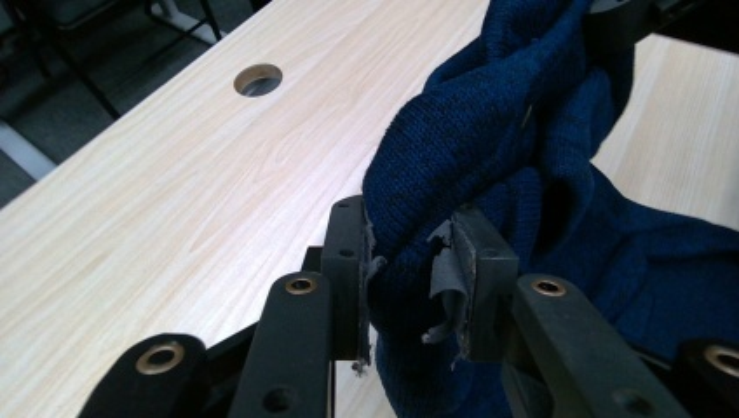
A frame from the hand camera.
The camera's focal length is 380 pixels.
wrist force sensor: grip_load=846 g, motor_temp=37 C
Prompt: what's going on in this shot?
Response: A black gripper is pinching a dark blue knitted cloth above a light wood-grain table.

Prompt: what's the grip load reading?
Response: 846 g

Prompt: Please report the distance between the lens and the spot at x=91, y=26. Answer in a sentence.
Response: Along the camera's viewing axis, the spot at x=91, y=26 is 36.6 inches out.

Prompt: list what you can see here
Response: Black gripper jaws, a dark blue knitted fabric, a light wood-grain tabletop with a round hole, and a dark floor with some metal legs.

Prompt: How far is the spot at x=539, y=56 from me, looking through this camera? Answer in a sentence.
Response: The distance from the camera to the spot at x=539, y=56 is 4.5 inches.

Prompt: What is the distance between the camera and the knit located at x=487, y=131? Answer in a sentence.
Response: The distance from the camera to the knit located at x=487, y=131 comes out to 3.5 inches.

